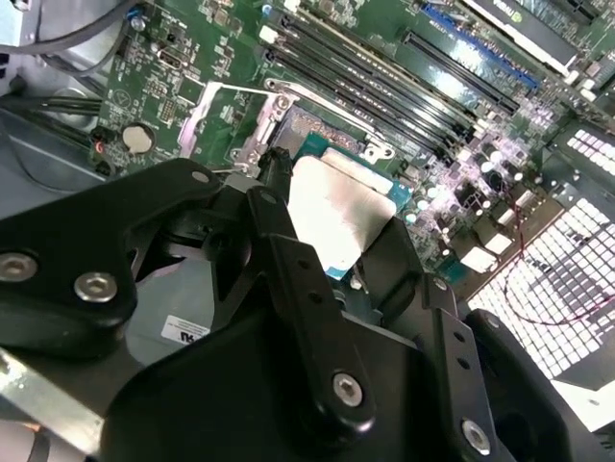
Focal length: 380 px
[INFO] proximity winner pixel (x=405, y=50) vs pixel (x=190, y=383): pixel (x=190, y=383)
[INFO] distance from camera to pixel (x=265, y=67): 0.247 meters
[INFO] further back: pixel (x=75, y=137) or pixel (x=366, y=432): pixel (x=75, y=137)
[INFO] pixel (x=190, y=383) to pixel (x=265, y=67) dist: 0.227 meters
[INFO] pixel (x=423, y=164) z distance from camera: 0.282 meters
